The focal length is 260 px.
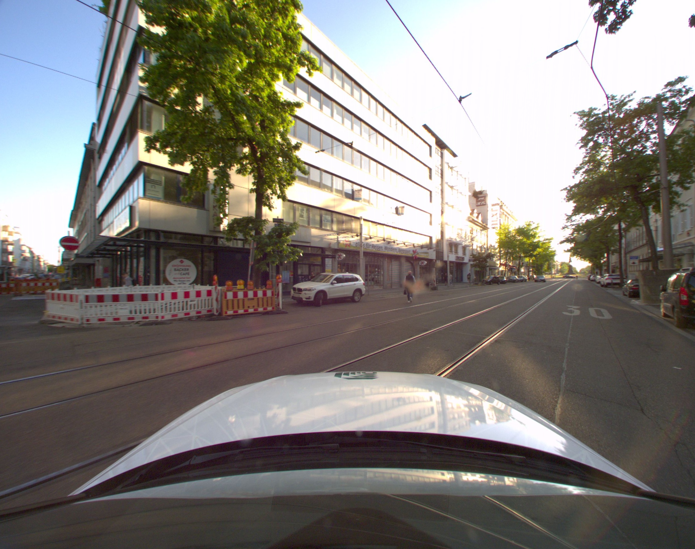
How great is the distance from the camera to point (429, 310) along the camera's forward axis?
465 inches

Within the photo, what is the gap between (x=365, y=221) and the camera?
24.7 meters

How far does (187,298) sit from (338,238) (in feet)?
45.0

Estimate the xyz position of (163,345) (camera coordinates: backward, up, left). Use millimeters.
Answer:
(-6145, -1686, 4474)

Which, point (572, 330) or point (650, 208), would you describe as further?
point (650, 208)

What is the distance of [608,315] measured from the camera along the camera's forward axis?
10.3 meters

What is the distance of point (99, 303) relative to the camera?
8.26 metres

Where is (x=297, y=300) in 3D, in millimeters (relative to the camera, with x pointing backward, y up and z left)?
(-13548, -1427, 2860)

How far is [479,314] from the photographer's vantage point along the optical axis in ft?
34.1

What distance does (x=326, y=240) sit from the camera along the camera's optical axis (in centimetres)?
2063

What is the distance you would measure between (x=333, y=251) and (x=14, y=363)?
18.0 metres

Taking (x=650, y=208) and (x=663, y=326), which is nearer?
(x=663, y=326)

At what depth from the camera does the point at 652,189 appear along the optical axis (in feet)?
52.2

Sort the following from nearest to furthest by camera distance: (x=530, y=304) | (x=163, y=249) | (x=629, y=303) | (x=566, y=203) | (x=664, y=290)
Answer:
(x=664, y=290)
(x=163, y=249)
(x=530, y=304)
(x=629, y=303)
(x=566, y=203)

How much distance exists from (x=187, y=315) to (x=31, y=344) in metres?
3.55

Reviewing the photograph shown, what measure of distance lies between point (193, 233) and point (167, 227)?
117cm

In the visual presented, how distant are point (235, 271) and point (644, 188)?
2572cm

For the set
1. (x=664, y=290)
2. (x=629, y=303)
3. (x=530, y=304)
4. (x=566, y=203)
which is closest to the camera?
(x=664, y=290)

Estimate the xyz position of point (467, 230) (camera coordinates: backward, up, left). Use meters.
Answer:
(-46.52, 7.48, -20.56)

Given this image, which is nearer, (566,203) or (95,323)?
(95,323)

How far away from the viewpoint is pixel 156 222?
40.6ft

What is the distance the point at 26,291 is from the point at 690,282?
143 ft

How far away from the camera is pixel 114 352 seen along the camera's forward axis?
5.51m
